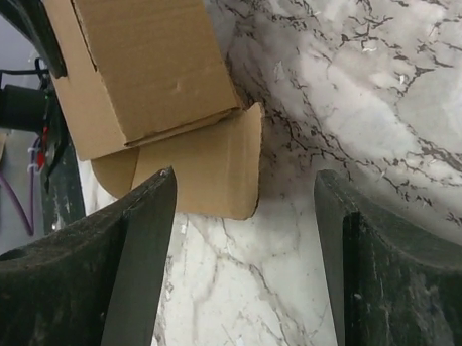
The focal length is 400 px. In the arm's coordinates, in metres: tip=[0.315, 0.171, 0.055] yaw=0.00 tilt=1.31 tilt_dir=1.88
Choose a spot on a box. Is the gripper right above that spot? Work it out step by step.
Box: at (150, 102)
Spot straight below the gripper: (259, 177)
Gap right in the picture ≈ -0.024 m
Gap up in the picture ≈ 0.029 m
Picture right, in the arm's axes = (cos(yaw), sin(yaw)) = (cos(0.00), sin(0.00)) = (1.000, 0.000)
Picture up, in the arm's axes = (-sin(yaw), cos(yaw)) = (0.000, 1.000)
Move = gap right * picture right + gap up * picture up = -0.024 * (1.000, 0.000) + 0.029 * (0.000, 1.000) = (-0.024, 0.029) m
New position = tip + move = (0.315, 0.171) + (-0.024, 0.029) = (0.291, 0.200) m
Distance to move = sqrt((-0.024)^2 + 0.029^2) = 0.038 m
Lined up (within 0.02 m)? 0.038 >= 0.02, so no
